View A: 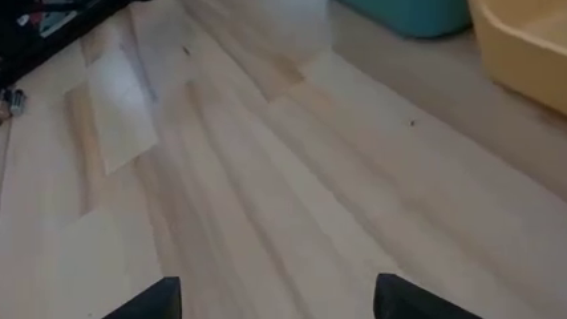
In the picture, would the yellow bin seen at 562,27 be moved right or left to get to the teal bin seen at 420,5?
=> left
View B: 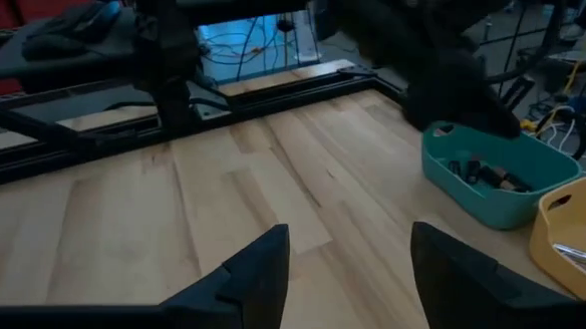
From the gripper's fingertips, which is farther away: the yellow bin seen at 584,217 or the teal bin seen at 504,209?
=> the yellow bin
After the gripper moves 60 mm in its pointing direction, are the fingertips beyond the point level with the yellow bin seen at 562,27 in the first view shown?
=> no
